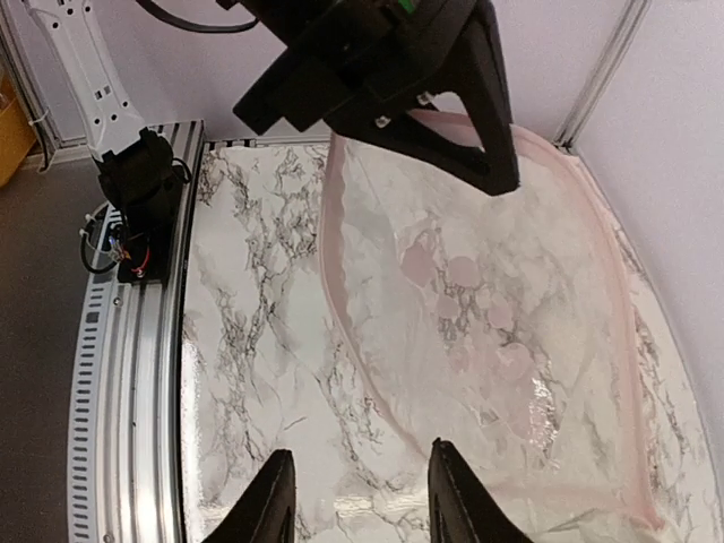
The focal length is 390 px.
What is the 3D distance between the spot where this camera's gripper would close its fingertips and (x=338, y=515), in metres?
0.300

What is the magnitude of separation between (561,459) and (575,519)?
0.253 feet

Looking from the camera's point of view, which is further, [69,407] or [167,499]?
[69,407]

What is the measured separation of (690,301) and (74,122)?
108.7 cm

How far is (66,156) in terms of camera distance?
54.2cm

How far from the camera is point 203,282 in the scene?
44.8 cm

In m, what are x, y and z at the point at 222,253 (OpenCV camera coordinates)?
(-0.164, -0.018, 0.473)

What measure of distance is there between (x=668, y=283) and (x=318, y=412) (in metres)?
0.592

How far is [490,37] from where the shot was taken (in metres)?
0.112

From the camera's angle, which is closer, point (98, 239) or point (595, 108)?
point (98, 239)

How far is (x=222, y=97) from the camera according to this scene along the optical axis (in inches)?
22.96

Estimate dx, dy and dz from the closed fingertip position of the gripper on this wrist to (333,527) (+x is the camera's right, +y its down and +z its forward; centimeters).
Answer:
(-2.0, 19.8, 22.6)

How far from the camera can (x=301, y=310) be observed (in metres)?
0.443

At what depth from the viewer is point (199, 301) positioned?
434 millimetres

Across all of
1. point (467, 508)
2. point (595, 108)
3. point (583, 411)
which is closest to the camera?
point (467, 508)

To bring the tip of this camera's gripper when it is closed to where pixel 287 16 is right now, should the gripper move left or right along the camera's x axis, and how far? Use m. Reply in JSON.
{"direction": "left", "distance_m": 0.021}

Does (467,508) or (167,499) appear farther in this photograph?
(167,499)

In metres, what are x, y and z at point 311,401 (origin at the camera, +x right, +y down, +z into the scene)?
(-0.042, 0.137, 0.388)

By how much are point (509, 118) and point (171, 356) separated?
1.311ft

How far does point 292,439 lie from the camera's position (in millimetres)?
364

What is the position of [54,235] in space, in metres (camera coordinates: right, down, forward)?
(-0.437, -0.048, 0.456)

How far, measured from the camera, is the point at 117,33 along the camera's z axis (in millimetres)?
436

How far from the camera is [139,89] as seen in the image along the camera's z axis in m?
0.535

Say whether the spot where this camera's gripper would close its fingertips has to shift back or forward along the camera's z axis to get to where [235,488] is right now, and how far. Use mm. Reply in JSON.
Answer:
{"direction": "forward", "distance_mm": 236}

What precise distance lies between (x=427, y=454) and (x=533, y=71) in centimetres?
64.8

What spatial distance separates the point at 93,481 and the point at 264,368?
23.4cm

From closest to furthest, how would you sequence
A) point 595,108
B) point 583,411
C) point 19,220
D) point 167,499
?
point 167,499
point 583,411
point 19,220
point 595,108
